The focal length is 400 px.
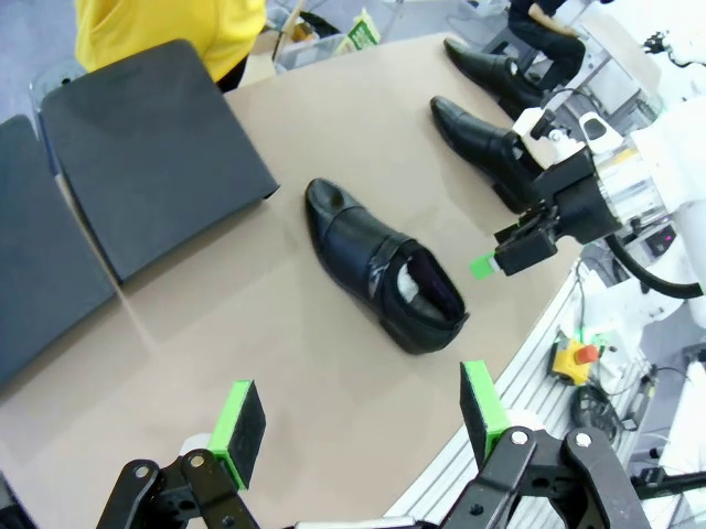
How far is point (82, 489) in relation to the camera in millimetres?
312

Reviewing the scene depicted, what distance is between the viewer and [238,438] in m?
0.111

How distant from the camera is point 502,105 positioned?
2.671ft

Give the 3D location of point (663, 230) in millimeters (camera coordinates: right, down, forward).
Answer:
(2113, -271, 2154)

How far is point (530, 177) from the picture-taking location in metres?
0.625

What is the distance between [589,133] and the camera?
34.9 centimetres

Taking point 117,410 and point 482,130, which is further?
point 482,130

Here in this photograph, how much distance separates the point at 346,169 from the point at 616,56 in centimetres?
186.6

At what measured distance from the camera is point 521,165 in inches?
24.43

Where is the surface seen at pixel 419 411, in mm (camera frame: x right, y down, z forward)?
(84, 182, 489)

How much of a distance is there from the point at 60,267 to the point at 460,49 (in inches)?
34.74

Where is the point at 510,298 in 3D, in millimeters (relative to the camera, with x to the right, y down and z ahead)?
(252, 45, 615)

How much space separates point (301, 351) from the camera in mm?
466

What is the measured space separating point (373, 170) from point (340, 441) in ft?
1.305

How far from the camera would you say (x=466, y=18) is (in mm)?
2779

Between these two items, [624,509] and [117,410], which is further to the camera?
[117,410]

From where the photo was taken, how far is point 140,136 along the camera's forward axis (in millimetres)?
390

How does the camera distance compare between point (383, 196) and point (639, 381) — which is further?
point (639, 381)

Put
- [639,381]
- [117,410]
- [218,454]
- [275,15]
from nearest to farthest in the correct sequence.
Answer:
[218,454] → [117,410] → [639,381] → [275,15]

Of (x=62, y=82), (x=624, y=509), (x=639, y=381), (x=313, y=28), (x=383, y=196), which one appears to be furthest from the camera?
(x=313, y=28)

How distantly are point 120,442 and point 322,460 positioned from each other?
229 millimetres

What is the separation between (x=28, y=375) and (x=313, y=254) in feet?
1.286

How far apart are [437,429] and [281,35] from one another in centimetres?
174.5
